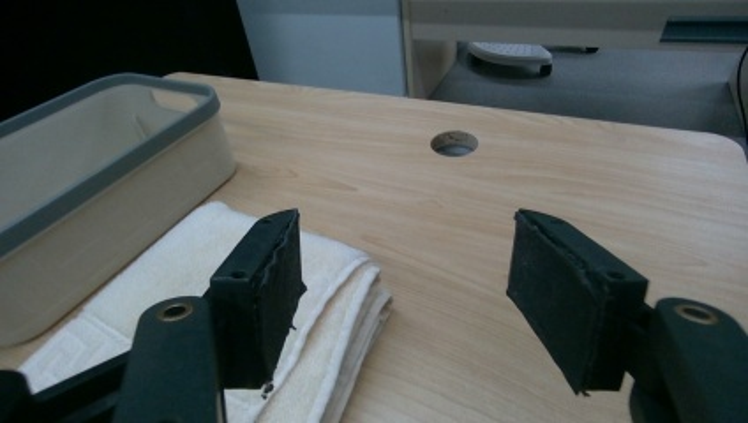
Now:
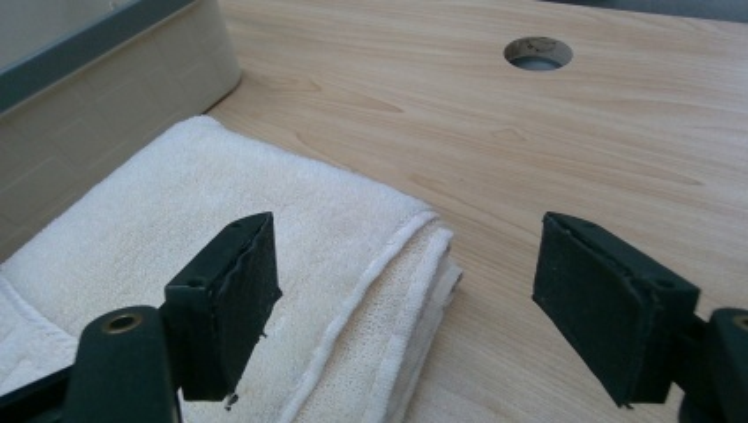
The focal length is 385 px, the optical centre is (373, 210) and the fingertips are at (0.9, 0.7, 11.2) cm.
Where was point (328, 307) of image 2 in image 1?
[302, 315]
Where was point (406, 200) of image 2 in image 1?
[350, 250]
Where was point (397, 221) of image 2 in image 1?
[344, 263]
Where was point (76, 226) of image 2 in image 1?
[137, 277]
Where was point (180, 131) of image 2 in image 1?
[202, 213]
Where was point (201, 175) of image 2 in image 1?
[219, 241]
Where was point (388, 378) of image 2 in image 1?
[339, 354]
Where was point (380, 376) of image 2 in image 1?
[334, 354]
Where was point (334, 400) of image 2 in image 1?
[307, 371]
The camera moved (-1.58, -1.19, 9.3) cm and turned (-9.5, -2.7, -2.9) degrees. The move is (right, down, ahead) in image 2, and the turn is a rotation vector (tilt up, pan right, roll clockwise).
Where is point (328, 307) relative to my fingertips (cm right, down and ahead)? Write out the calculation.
Match in image 1: (302, 315)
Lens distortion: small
With the camera's turn undone = (302, 315) rotated by (9.5, 2.7, 2.9) degrees = (319, 245)
Shift in y = 245 − 307 = -62 px
Pixels from centre = 245 − 210 = 35 px
Depth = (focal length × move down − pixels from centre × move ahead) ÷ shift = (385 × (-1.19) − 35 × 9.3) ÷ (-62) = (-458.15 − 325.5) ÷ (-62) = -783.65 ÷ (-62) = 12.6 cm
Right of the camera = (x − centre x) × depth ÷ focal length = (328 − 373) × 12.6 ÷ 385 = -1.5 cm
Down from the camera = (y − centre y) × depth ÷ focal length = (307 − 210) × 12.6 ÷ 385 = 3.2 cm
Offset = (right, down, depth) − fingertips = (-1.5, 3.2, 12.6) − (0.9, 0.7, 11.2) = (-2.4, 2.5, 1.4) cm
If I closed now, would that point be between the fingertips? no
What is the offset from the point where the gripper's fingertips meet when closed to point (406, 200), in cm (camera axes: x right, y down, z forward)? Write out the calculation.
Match in image 1: (350, 250)
Lens distortion: small
With the camera's turn undone = (350, 250) rotated by (9.5, 2.7, 2.9) degrees = (368, 185)
Shift in x = 368 − 406 = -38 px
Pixels from centre = 368 − 373 = -5 px
Depth = (focal length × move right − pixels from centre × move ahead) ÷ shift = (385 × (-1.58) − (-5) × 9.3) ÷ (-38) = (-608.3 − (-46.5)) ÷ (-38) = -561.8 ÷ (-38) = 14.8 cm
Right of the camera = (x − centre x) × depth ÷ focal length = (406 − 373) × 14.8 ÷ 385 = 1.3 cm
Down from the camera = (y − centre y) × depth ÷ focal length = (200 − 210) × 14.8 ÷ 385 = -0.4 cm
Offset = (right, down, depth) − fingertips = (1.3, -0.4, 14.8) − (0.9, 0.7, 11.2) = (0.4, -1.1, 3.6) cm
If I closed now, would that point be between the fingertips? no
